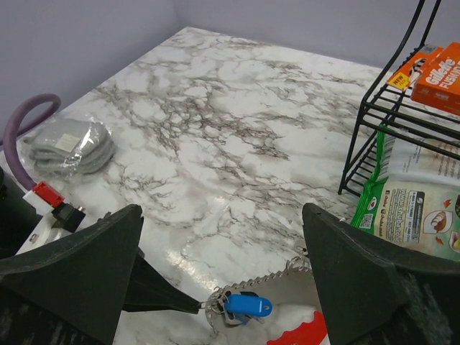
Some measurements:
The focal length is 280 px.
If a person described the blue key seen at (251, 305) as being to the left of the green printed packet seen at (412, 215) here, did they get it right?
yes
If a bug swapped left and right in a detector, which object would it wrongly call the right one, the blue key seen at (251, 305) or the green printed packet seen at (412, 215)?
the blue key
